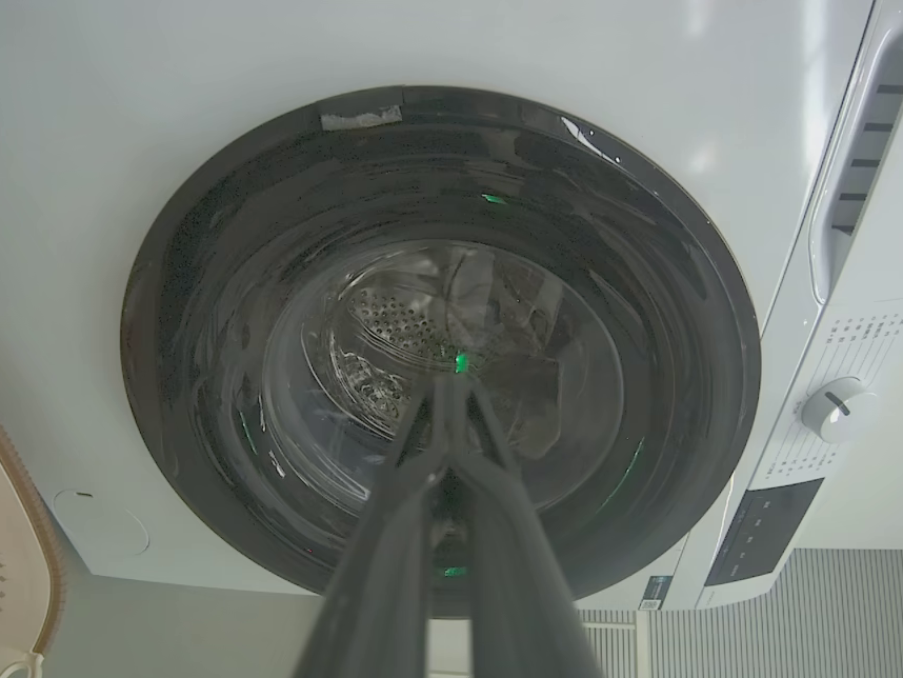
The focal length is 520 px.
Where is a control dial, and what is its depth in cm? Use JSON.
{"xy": [842, 407], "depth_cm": 44.9}
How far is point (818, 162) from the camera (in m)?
0.35
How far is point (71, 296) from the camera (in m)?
0.43
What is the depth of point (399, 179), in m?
0.33
